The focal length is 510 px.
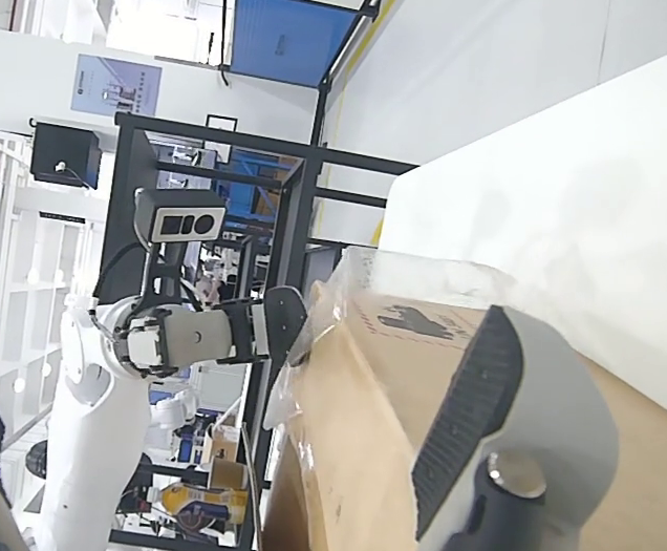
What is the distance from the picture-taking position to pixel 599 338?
335 mm

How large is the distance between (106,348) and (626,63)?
137.8 cm

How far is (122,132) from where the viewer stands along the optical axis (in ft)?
2.65

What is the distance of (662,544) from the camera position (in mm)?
168

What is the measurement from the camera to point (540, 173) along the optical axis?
42.7 centimetres

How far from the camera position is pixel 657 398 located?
0.935 feet

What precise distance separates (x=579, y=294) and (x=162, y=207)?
0.29 meters

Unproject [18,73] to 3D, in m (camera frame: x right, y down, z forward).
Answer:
(-1.971, -1.269, 2.953)

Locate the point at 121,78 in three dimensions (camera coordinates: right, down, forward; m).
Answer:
(-1.333, -1.245, 3.092)

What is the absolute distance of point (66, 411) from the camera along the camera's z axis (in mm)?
464

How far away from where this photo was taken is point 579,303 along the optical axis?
0.36 meters

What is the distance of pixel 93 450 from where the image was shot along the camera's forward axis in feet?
1.48

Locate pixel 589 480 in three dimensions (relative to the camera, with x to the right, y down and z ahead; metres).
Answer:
(0.038, 0.031, 0.080)

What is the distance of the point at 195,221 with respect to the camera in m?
0.39
